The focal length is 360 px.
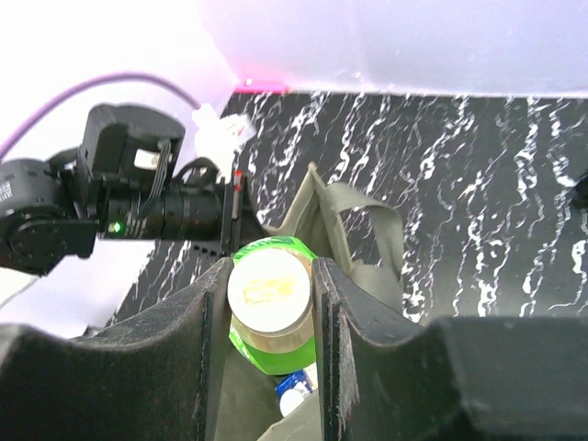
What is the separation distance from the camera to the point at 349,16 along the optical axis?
27.17 inches

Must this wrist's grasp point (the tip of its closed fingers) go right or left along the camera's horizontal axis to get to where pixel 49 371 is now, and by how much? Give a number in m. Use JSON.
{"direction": "left", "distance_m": 0.016}

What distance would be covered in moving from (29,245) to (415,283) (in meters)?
0.52

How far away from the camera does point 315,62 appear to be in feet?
2.72

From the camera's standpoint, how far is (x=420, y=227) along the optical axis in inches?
24.98

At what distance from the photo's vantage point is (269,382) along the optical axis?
51.1 centimetres

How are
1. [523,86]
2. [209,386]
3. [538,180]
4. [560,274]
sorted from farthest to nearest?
1. [523,86]
2. [538,180]
3. [560,274]
4. [209,386]

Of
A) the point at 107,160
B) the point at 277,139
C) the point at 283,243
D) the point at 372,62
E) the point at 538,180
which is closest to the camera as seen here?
the point at 283,243

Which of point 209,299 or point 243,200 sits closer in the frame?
point 209,299

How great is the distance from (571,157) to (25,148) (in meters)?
0.93

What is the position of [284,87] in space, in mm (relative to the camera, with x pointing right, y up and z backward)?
(-27, 352, -931)

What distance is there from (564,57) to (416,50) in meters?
0.24

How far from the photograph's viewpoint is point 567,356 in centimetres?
3.2

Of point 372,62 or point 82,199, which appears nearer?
point 82,199

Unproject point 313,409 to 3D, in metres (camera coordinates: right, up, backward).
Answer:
(0.017, -0.161, -0.311)

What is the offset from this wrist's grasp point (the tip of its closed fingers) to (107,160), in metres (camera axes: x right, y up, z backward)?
(-0.137, 0.066, -0.128)

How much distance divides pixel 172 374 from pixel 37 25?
765 millimetres

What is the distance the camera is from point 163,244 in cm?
85.2

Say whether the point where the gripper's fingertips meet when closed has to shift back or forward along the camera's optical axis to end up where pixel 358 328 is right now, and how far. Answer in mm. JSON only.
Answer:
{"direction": "back", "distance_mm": 75}

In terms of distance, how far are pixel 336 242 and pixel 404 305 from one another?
0.23 meters

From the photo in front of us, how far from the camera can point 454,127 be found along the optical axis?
0.70 meters

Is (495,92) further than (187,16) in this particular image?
No

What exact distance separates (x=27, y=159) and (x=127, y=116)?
0.09 meters

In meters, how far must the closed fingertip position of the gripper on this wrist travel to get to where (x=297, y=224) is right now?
0.29

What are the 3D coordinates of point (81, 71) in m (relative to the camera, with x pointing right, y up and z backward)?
(-0.401, 0.287, -0.673)

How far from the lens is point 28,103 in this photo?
0.62 meters

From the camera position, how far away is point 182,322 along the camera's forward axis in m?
0.08
